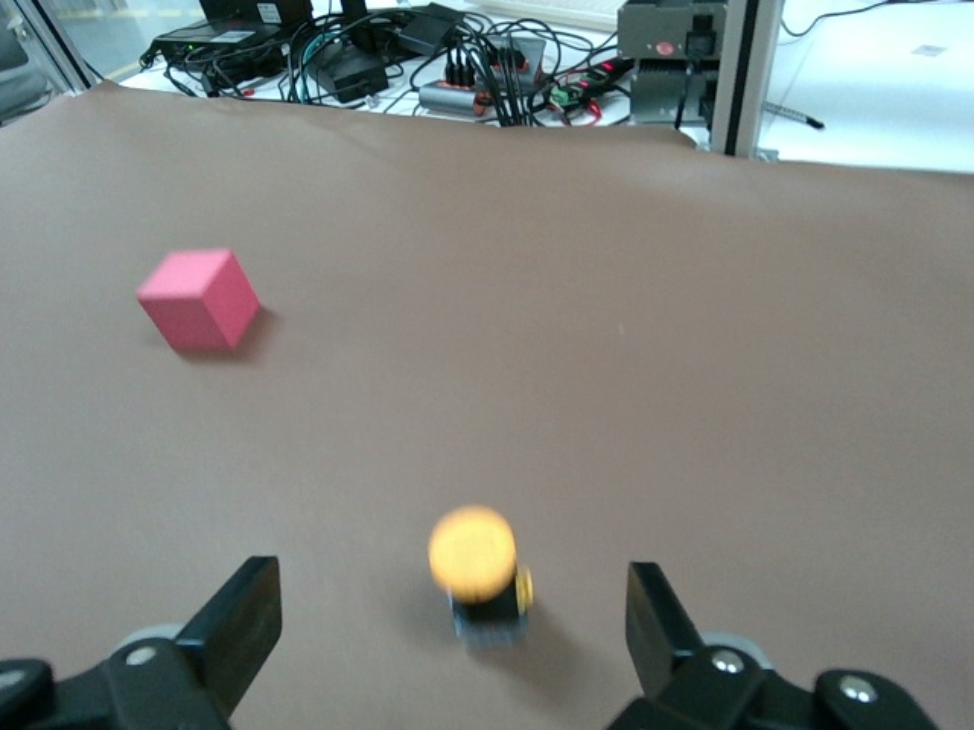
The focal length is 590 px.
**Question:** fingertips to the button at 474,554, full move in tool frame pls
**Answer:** right by 0.003 meters, then down by 0.023 meters, then forward by 0.084 meters

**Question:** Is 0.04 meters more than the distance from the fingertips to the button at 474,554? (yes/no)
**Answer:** no

